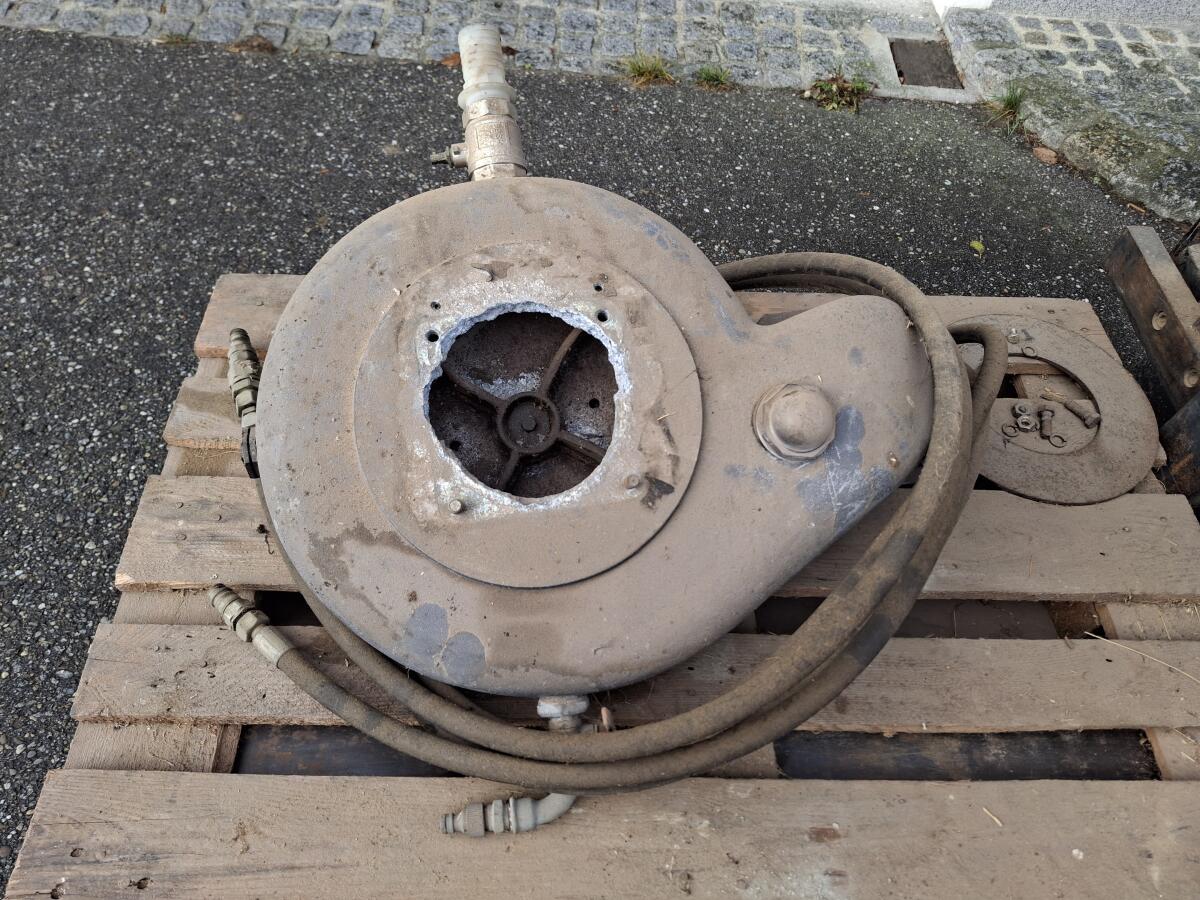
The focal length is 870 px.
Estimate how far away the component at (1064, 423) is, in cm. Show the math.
Opposite edges: (979, 447), (1160, 447)
True size ≈ 22.8 cm
Apparent size = 1160 - 979 = 181 px
Depth = focal length * true size / apparent size = 870 * 22.8 / 181 = 109.6 cm
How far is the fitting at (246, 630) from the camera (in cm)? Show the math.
Opposite edges: (210, 588), (283, 656)
True size ≈ 10.0 cm
Apparent size = sqrt((283 - 210)^2 + (656 - 588)^2) = 100 px
Depth = focal length * true size / apparent size = 870 * 10.0 / 100 = 87.0 cm
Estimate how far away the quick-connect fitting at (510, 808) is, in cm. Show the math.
Opposite edges: (584, 697), (470, 836)
True size ≈ 16.2 cm
Apparent size = sqrt((584 - 470)^2 + (836 - 697)^2) = 180 px
Depth = focal length * true size / apparent size = 870 * 16.2 / 180 = 78.3 cm
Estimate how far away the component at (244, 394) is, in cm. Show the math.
Opposite edges: (246, 330), (246, 471)
True size ≈ 16.4 cm
Apparent size = 471 - 330 = 141 px
Depth = focal length * true size / apparent size = 870 * 16.4 / 141 = 101.2 cm
